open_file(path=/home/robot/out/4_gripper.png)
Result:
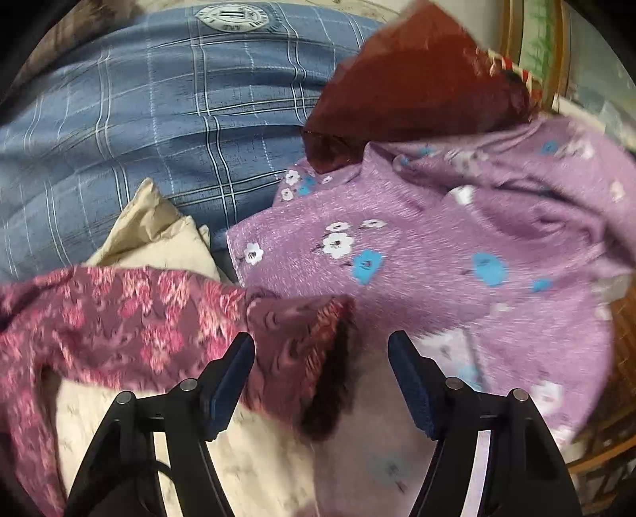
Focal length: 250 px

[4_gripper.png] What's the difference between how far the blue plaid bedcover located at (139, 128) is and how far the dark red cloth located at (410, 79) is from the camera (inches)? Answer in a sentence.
The front-to-back separation from the dark red cloth located at (410, 79) back to the blue plaid bedcover located at (139, 128) is 1.8 in.
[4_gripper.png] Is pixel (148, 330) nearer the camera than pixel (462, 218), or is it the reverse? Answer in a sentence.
Comparing pixel (148, 330) and pixel (462, 218), the smaller distance from the camera belongs to pixel (462, 218).
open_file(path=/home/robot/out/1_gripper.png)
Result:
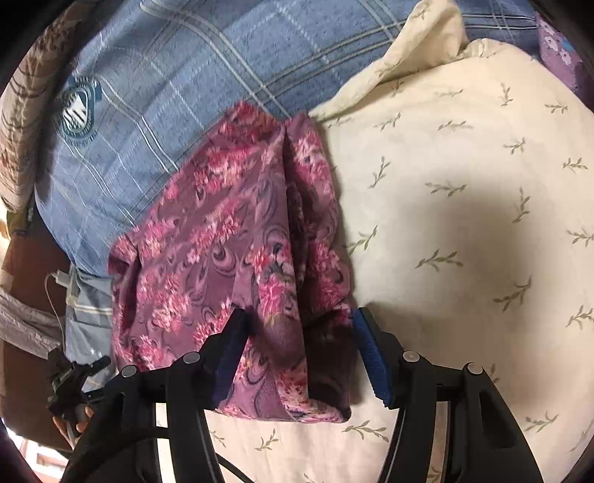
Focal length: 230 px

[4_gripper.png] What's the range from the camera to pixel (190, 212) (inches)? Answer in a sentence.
The camera's distance to pixel (190, 212) comes out to 11.2 in.
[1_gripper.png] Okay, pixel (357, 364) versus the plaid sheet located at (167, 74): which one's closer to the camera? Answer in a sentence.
In the depth comparison of pixel (357, 364) and the plaid sheet located at (167, 74), the closer one is pixel (357, 364).
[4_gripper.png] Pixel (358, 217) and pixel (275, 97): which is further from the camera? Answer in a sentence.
In terms of distance to the camera, between pixel (358, 217) and pixel (275, 97) the larger belongs to pixel (275, 97).
